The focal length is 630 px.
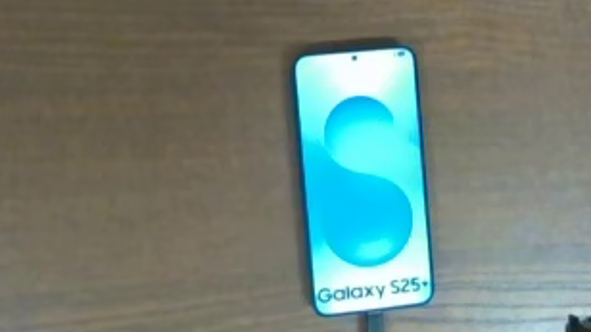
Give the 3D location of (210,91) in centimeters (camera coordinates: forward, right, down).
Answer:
(37.1, -5.1, -4.5)

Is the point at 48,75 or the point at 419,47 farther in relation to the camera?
the point at 419,47

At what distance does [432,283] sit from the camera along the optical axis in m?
0.391

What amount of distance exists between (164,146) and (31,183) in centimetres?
7.9

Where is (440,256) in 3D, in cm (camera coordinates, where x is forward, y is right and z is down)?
(39.9, 9.1, 5.6)

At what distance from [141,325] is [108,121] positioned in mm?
123

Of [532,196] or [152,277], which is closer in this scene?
[152,277]

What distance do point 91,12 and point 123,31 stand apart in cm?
2.2

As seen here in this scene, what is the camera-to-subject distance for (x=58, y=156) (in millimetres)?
362

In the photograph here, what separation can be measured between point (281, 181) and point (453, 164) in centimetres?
11.0

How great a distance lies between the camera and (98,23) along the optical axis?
1.178 feet

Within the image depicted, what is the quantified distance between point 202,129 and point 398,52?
126 millimetres

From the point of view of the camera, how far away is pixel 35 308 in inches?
14.48

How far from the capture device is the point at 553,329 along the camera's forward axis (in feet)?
1.359

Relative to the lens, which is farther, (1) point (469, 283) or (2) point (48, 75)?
(1) point (469, 283)

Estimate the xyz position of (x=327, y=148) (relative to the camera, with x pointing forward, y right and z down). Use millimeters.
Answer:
(374, 19, -11)

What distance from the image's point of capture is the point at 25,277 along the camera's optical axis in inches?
14.39

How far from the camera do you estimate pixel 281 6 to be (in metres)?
0.373

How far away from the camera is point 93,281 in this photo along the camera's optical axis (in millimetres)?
371

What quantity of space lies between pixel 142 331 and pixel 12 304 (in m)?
0.077

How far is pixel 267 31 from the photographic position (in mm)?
373
